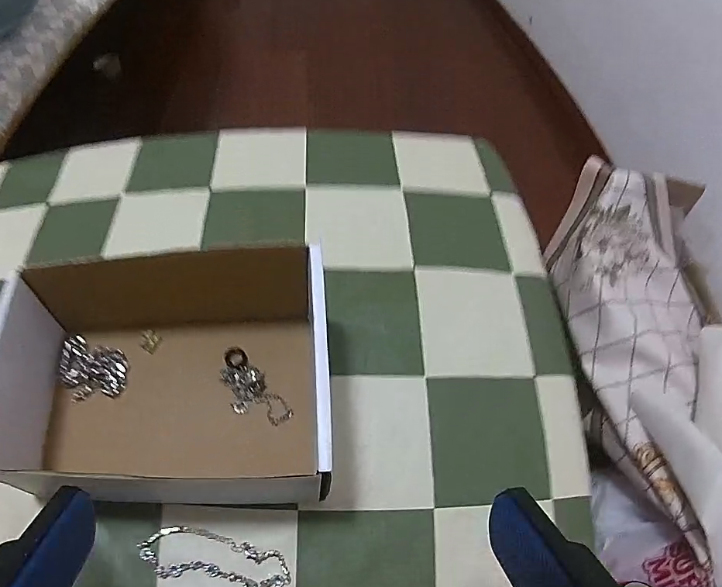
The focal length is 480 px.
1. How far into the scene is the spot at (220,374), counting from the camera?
Approx. 27.8 cm.
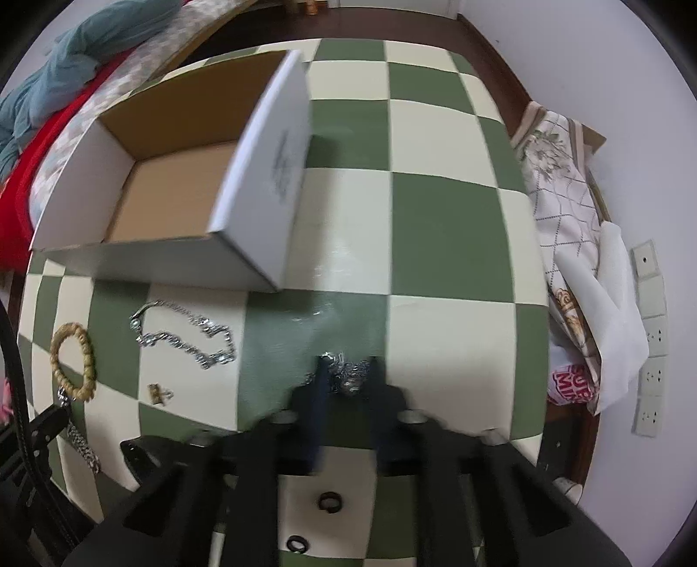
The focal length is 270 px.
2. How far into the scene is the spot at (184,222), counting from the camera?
Approx. 15.3 cm.
